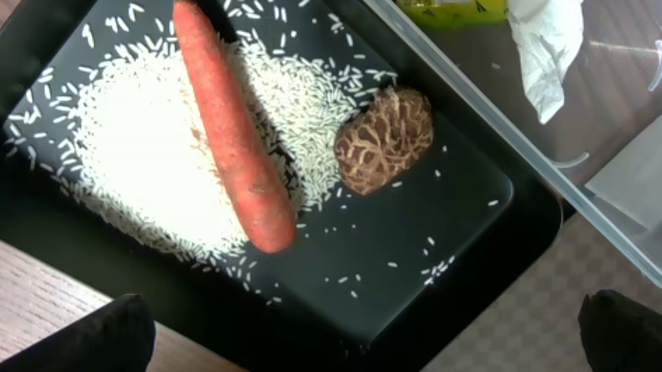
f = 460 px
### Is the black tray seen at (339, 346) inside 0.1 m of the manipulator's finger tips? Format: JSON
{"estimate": false}

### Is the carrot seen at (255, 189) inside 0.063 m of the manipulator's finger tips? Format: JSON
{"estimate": false}

